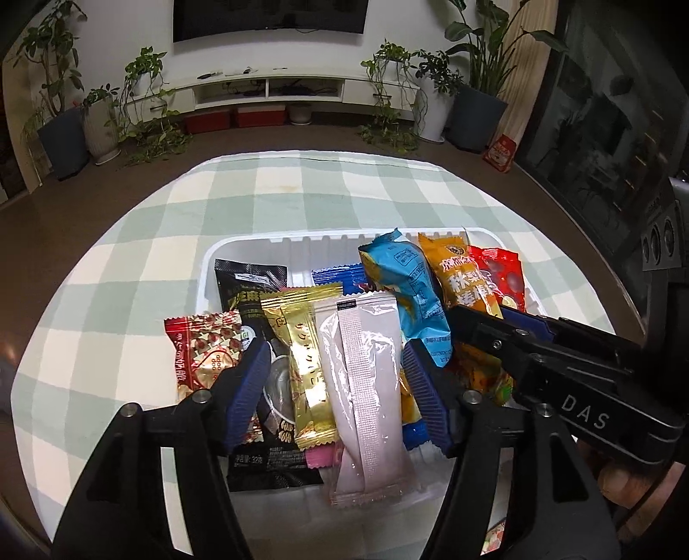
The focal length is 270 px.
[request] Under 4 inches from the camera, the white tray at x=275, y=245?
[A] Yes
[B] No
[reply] [B]
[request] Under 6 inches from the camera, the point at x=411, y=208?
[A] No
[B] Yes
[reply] [A]
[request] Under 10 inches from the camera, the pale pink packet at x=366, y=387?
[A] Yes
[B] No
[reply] [A]
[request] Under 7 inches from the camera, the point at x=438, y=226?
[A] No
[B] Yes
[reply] [A]
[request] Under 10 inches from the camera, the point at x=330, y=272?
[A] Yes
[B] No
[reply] [A]
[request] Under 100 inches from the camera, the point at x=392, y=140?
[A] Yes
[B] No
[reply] [A]
